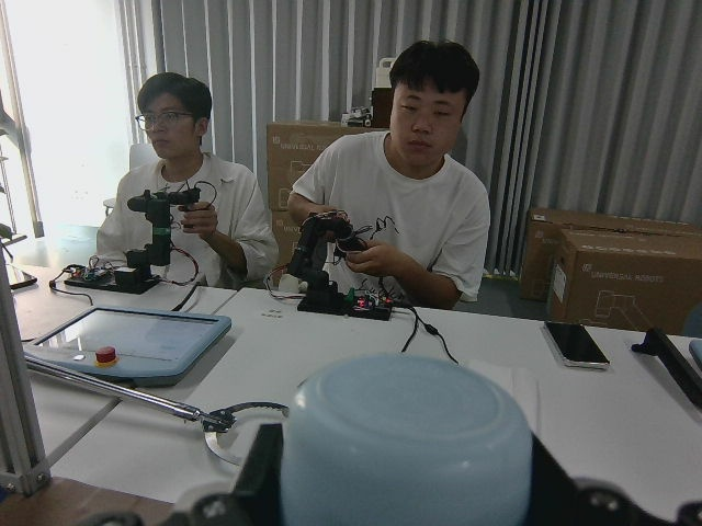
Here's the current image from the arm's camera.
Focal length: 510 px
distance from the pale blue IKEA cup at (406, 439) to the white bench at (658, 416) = 0.84 m
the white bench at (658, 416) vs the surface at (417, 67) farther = the surface at (417, 67)
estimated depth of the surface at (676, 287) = 2.42 m
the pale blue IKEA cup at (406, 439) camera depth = 0.11 m
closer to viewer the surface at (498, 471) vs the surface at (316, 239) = the surface at (498, 471)
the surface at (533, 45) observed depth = 2.89 m
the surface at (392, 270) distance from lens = 1.32 m
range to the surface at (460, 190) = 1.36 m
